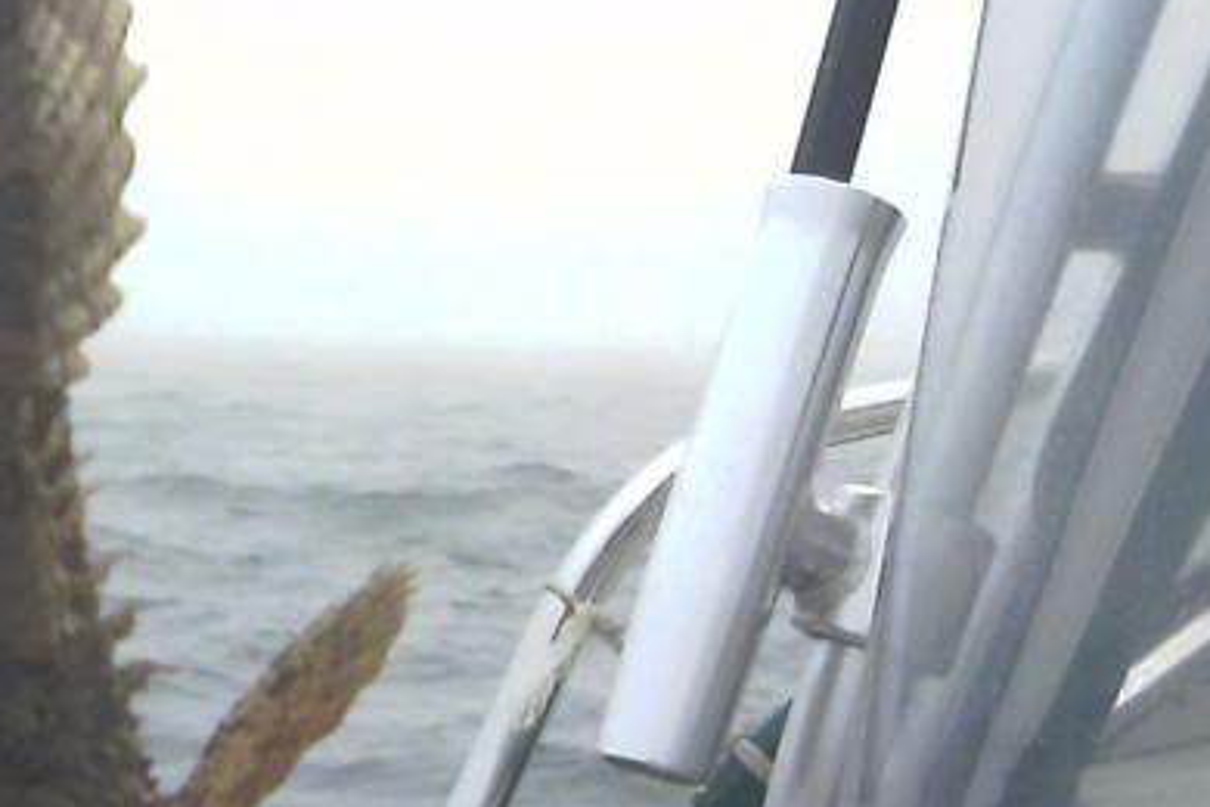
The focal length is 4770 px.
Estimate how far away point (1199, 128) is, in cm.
171.4
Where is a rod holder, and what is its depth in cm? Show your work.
Position in the image: (743, 473)
Opposite edges: (646, 771), (839, 181)
Size in pixels = sqrt((839 - 646)^2 + (771 - 181)^2) = 621 px
Actual size ≈ 22.9 cm
Depth = focal length * actual size / size in pixels = 4770 * 22.9 / 621 = 175.9 cm
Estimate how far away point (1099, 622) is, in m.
1.729
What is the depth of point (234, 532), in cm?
156.5
